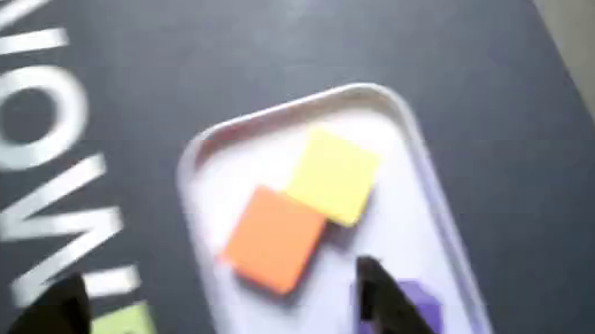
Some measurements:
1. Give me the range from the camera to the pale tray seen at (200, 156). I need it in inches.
It's 5.7 in away.
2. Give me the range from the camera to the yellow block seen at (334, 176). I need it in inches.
It's 5.3 in away.
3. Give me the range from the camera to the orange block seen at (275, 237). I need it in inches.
It's 5.1 in away.
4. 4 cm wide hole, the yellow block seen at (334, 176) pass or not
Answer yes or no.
Yes.
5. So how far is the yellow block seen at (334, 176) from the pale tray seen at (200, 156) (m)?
That's roughly 0.050 m.
